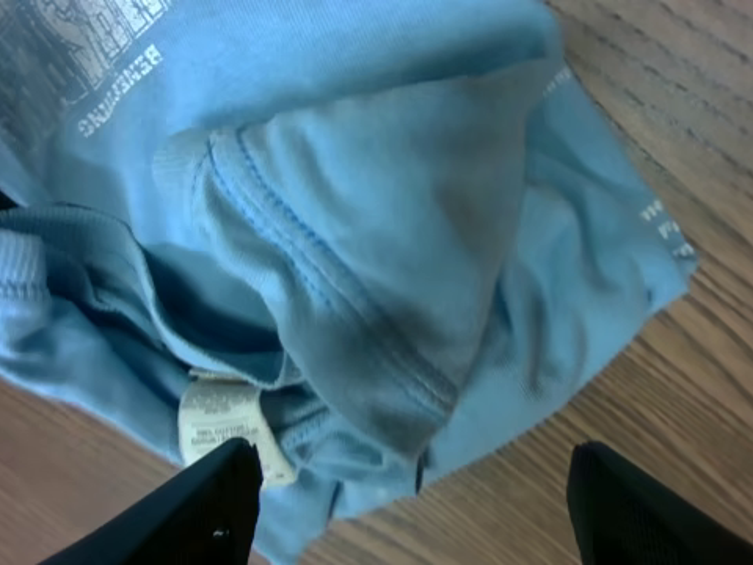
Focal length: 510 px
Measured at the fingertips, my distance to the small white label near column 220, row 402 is 8 centimeters.
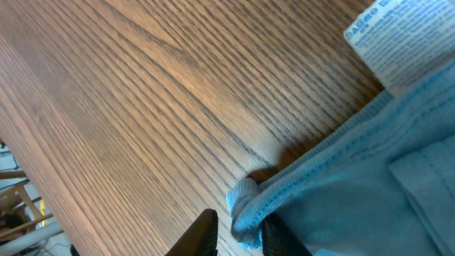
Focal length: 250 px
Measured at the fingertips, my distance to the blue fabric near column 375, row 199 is 5 centimeters.
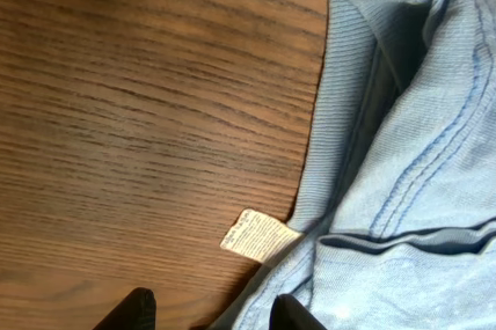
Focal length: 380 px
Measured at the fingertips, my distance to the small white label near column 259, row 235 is 7 centimeters.
